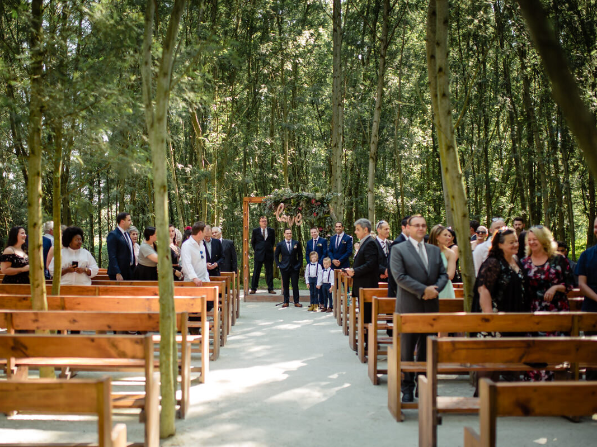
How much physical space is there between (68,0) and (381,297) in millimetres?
5380

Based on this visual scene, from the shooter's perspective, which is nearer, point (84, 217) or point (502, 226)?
point (84, 217)

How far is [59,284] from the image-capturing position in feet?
20.6

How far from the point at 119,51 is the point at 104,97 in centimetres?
54

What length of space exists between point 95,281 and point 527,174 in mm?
17081

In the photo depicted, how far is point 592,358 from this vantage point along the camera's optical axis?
3.82 meters

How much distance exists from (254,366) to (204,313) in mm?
1260

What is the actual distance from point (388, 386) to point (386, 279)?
5.53m

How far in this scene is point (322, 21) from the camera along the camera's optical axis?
74.2ft

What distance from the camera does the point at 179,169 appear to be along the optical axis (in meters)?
20.8

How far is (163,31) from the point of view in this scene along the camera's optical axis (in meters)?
18.1

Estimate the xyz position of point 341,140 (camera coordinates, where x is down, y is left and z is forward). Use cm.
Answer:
(-276, -143, 1778)

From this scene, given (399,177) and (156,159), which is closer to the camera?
(156,159)

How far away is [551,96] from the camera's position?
1621 cm

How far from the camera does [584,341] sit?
12.5 feet

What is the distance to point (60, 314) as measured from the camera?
470cm

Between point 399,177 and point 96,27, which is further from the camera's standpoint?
point 399,177

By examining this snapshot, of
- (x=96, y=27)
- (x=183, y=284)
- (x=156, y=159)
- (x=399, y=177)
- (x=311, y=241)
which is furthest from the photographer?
(x=399, y=177)

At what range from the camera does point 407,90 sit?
24.1 m

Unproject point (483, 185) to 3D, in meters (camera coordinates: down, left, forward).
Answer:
(-1.75, -8.42, 24.62)

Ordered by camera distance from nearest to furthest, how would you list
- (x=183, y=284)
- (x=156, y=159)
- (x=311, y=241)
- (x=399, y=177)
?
(x=156, y=159) < (x=183, y=284) < (x=311, y=241) < (x=399, y=177)

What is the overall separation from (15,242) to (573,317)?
733 cm

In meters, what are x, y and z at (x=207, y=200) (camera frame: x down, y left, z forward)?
(-0.82, 3.21, 18.68)
